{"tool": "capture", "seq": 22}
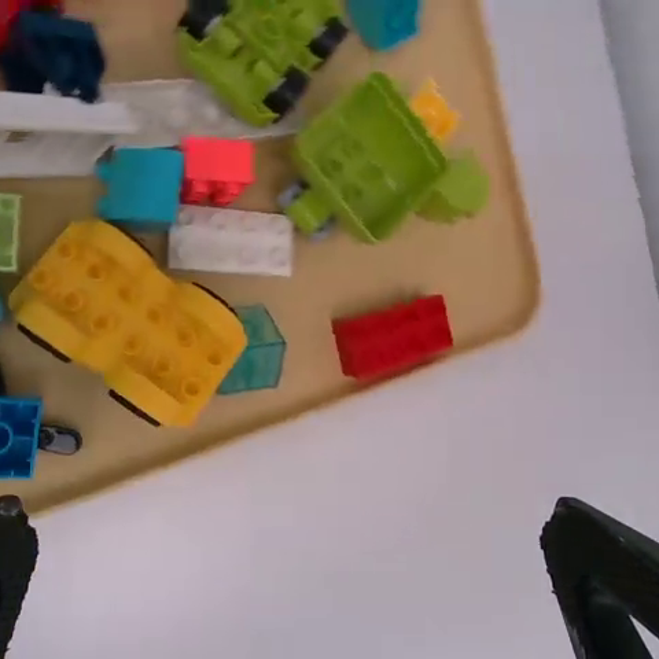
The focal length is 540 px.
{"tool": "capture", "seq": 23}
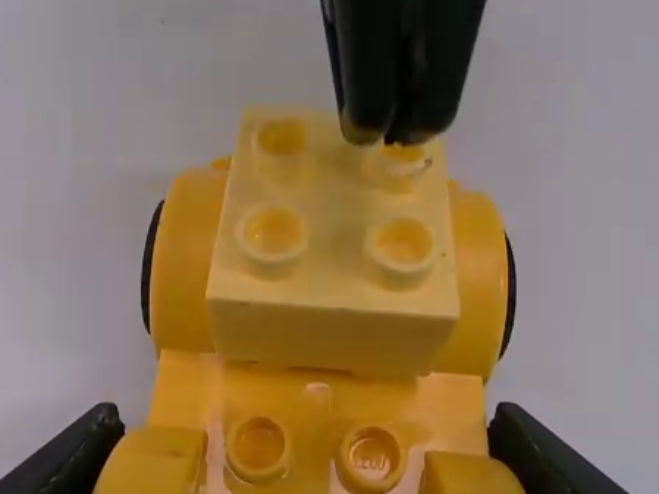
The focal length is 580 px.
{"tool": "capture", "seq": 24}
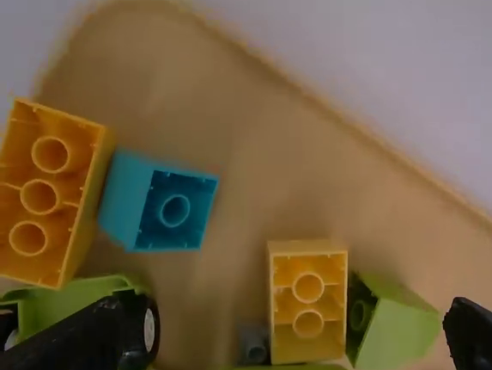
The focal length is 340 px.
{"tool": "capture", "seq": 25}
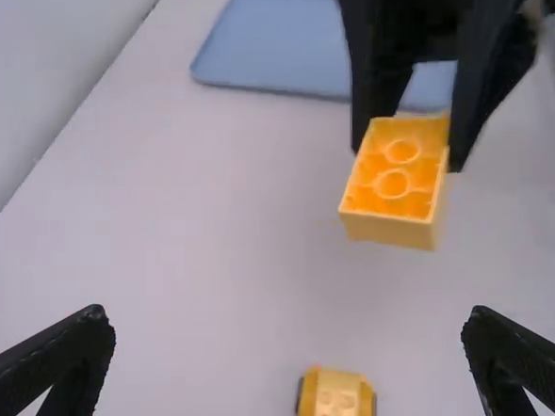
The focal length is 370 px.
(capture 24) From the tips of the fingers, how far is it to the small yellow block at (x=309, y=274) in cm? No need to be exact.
4 centimetres
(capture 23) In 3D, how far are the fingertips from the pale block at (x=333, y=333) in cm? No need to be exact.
3 centimetres
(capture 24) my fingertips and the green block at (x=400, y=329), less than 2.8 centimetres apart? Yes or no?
No
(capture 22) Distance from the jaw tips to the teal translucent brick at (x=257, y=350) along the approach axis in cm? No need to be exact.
16 centimetres
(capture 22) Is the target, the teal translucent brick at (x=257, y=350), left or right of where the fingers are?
Left
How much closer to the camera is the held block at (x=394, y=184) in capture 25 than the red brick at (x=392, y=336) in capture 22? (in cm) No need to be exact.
16 centimetres
